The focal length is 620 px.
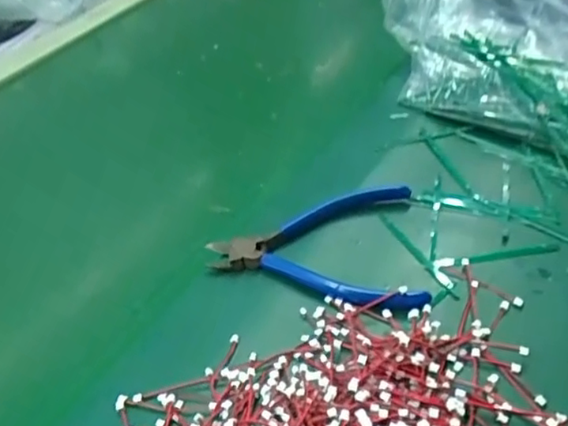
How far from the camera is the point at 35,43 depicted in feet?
2.657

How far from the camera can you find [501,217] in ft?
1.383

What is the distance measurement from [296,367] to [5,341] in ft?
2.816

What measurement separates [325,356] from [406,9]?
0.364m

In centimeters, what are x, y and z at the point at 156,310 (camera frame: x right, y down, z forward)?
(-23.3, 17.8, 112.9)

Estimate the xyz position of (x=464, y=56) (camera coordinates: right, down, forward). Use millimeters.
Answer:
(150, -130, 511)

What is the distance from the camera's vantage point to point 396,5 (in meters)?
0.575

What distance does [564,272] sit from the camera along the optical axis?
0.382 m

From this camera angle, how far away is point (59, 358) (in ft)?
3.567

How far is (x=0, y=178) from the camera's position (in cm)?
96.4

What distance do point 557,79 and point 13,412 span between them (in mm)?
1003

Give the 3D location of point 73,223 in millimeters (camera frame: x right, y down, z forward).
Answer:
(-353, 17, 1030)

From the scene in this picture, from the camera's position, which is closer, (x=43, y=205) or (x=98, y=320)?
(x=43, y=205)

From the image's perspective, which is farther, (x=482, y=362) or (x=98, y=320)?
(x=98, y=320)

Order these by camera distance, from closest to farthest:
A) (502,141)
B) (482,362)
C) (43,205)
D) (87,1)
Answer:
(482,362) → (502,141) → (87,1) → (43,205)

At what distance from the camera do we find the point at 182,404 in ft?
1.097

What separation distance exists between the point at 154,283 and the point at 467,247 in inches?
31.74

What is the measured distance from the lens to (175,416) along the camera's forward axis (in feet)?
1.080

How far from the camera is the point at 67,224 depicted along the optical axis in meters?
1.028

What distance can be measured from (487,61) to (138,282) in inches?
30.79

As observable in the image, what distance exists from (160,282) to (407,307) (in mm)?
811

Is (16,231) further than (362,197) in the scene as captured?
Yes

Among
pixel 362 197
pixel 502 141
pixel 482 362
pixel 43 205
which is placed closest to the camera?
pixel 482 362
